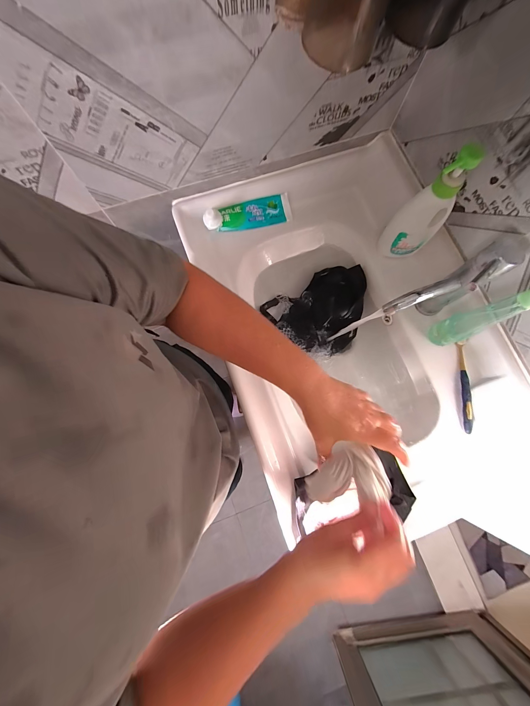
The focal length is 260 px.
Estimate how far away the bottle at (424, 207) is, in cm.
43.6
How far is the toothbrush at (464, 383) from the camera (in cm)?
48.8
